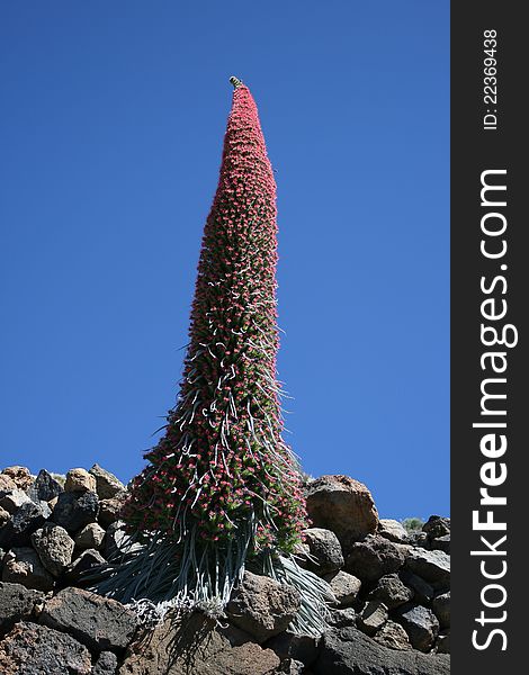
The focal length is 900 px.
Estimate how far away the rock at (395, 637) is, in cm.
749.6
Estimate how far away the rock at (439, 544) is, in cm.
882.0
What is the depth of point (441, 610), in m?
7.859
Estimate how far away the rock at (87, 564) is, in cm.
725.8
